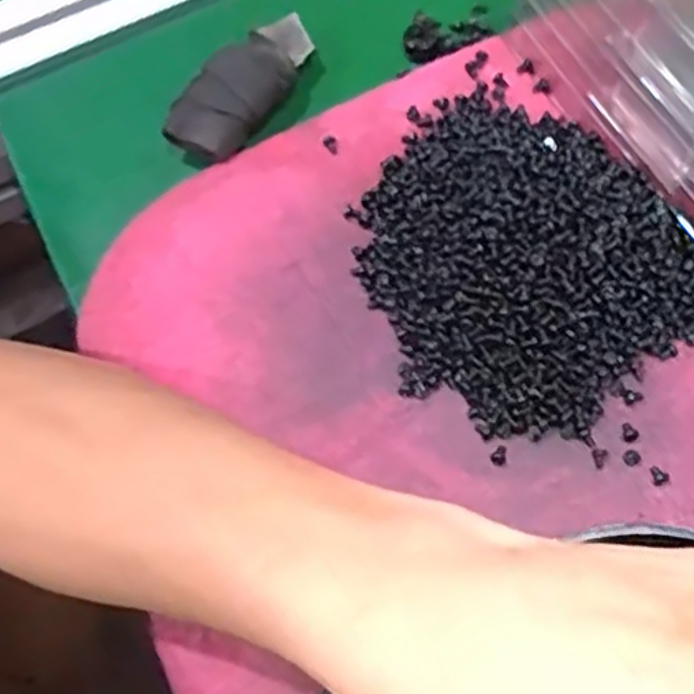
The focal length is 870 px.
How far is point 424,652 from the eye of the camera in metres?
0.183

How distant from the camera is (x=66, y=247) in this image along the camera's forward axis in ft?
1.253

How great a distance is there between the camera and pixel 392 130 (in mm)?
338

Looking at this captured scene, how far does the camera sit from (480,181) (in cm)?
30.8

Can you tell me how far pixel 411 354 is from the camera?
0.299m

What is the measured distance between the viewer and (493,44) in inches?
13.84

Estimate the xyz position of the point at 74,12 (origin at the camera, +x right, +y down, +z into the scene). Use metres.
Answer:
(-0.116, -0.145, 0.401)

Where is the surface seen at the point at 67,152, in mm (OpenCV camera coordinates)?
(-113, -80, 380)

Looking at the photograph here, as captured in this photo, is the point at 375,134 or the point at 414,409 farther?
the point at 375,134

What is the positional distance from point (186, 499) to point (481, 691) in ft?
0.290

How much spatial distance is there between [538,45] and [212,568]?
246 millimetres

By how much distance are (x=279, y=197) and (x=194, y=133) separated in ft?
0.132

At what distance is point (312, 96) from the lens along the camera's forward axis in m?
0.360

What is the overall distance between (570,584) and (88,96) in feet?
0.968

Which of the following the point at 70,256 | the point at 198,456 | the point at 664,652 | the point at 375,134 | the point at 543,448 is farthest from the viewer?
the point at 70,256

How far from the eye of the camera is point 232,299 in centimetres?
31.9

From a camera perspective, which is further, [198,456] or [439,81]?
[439,81]

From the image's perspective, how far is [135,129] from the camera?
388 millimetres

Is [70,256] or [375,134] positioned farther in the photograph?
[70,256]

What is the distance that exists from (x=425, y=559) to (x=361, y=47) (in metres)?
0.251

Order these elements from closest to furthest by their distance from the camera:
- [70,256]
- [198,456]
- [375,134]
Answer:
1. [198,456]
2. [375,134]
3. [70,256]

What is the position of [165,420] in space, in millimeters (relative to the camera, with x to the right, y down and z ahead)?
(-48, 20, 248)

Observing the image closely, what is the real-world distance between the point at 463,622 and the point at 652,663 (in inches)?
1.58
